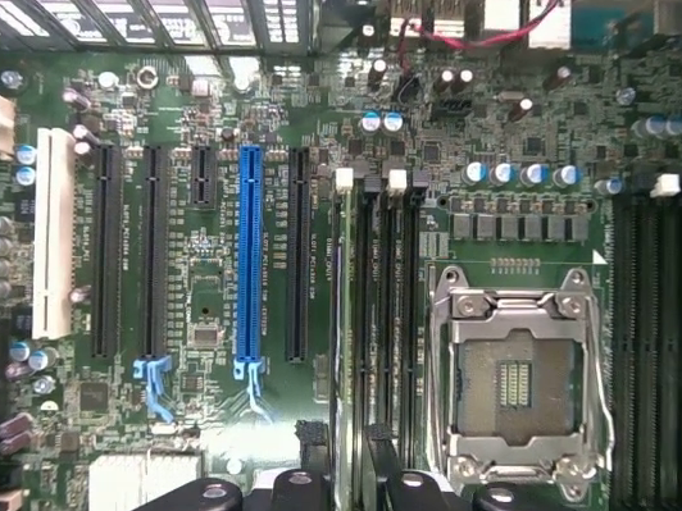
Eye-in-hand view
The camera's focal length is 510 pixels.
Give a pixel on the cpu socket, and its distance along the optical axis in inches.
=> column 514, row 381, 8.8 inches
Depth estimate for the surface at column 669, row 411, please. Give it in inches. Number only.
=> 9.0
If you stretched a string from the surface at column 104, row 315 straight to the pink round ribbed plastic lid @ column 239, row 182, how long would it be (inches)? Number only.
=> pink round ribbed plastic lid not visible
